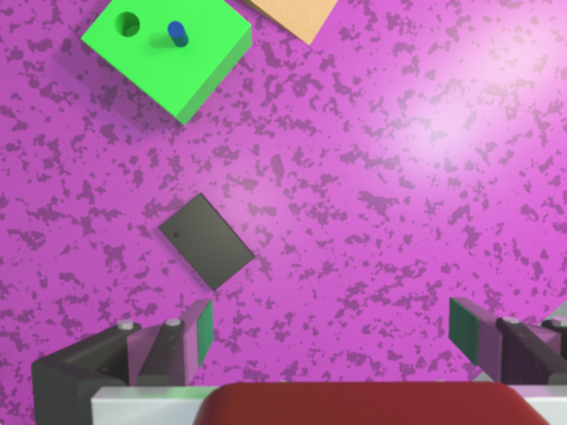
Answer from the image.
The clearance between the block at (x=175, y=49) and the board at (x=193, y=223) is 2in.
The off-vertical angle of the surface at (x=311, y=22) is 80°.
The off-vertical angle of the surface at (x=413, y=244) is 90°.
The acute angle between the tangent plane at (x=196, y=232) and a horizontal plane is 0°.
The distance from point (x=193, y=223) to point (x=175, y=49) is 5in.
